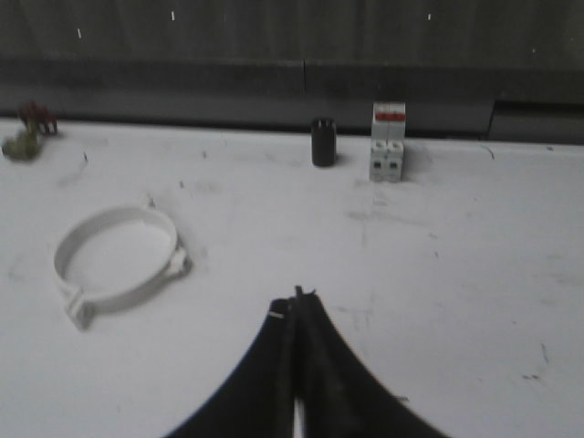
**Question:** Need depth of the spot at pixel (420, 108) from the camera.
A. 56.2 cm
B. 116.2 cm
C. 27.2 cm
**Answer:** A

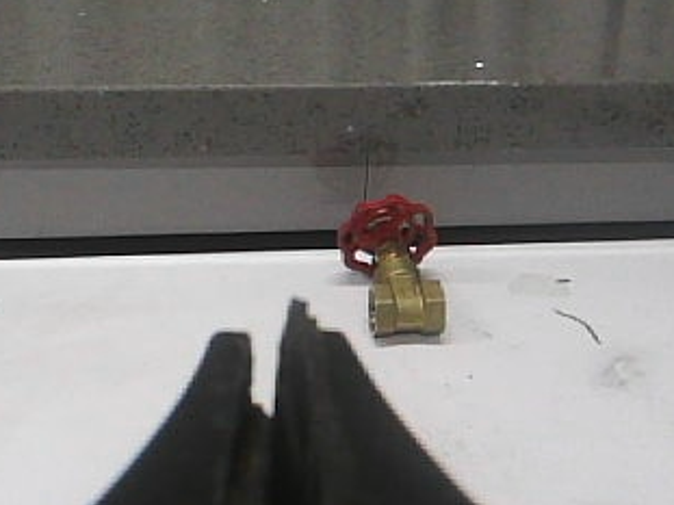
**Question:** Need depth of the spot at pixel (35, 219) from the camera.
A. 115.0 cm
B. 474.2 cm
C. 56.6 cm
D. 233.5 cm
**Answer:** C

